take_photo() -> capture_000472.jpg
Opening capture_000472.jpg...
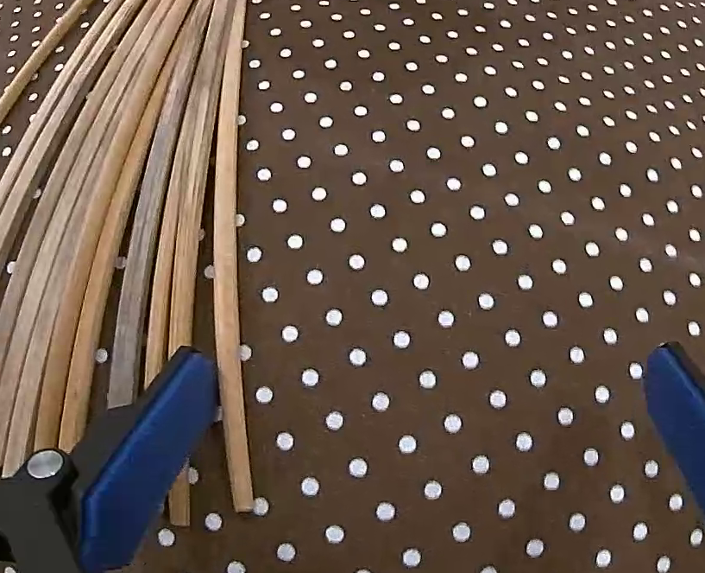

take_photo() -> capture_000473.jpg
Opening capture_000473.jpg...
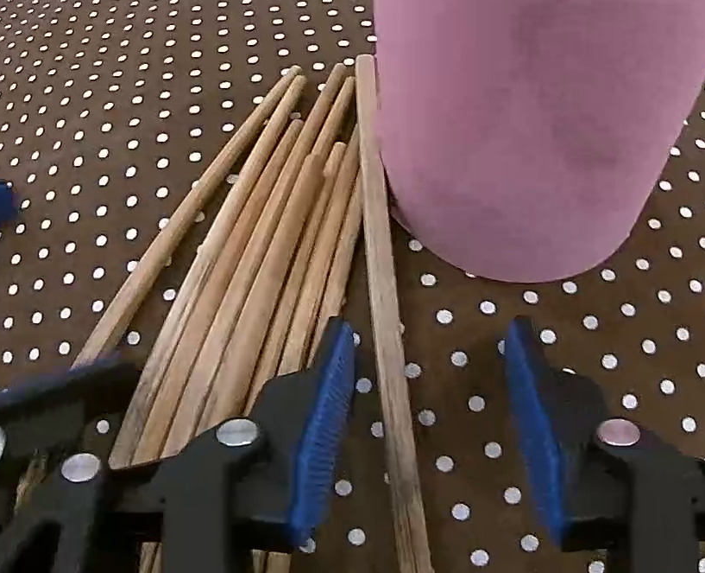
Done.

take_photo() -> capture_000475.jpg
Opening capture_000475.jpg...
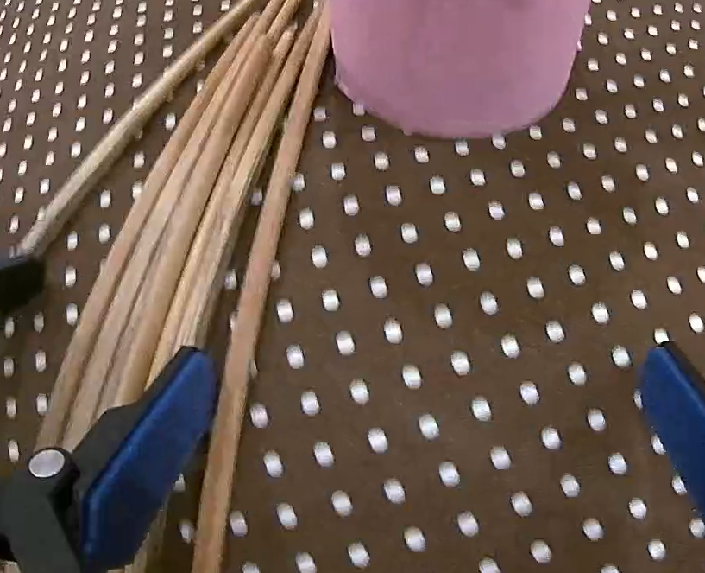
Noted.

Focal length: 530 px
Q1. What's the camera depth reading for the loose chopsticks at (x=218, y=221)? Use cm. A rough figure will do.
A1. 14 centimeters

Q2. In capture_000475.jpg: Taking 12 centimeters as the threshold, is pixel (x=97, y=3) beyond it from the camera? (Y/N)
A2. Y

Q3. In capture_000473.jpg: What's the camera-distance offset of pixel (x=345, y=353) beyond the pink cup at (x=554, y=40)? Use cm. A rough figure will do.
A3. 4 centimeters

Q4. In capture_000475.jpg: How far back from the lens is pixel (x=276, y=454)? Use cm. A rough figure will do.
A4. 11 centimeters

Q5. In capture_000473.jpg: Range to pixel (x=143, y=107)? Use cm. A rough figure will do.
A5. 18 centimeters

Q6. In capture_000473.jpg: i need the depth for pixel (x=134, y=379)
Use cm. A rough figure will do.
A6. 13 centimeters

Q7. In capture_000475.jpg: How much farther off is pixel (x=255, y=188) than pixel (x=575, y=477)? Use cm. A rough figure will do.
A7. 4 centimeters

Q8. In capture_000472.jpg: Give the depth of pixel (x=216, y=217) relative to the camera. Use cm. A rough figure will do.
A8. 13 centimeters

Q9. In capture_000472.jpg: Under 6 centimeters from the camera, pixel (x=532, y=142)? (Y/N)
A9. N

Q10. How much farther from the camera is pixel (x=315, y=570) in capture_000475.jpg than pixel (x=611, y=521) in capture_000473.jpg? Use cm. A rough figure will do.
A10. 4 centimeters

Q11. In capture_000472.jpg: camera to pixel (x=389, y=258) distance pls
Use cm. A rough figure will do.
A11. 13 centimeters

